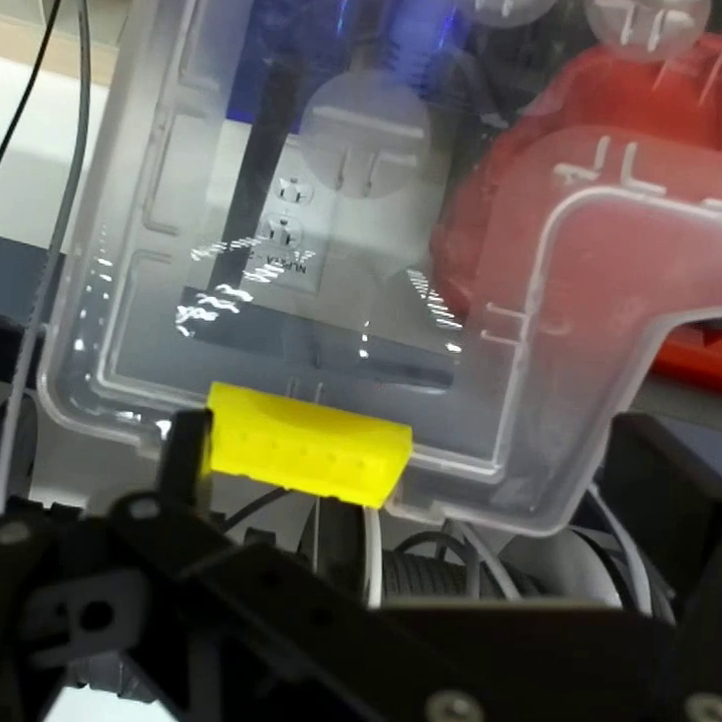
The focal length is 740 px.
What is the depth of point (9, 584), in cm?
9.5
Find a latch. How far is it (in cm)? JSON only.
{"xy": [310, 444], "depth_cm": 18.0}
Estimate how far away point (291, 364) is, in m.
0.201
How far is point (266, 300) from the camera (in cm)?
20.1
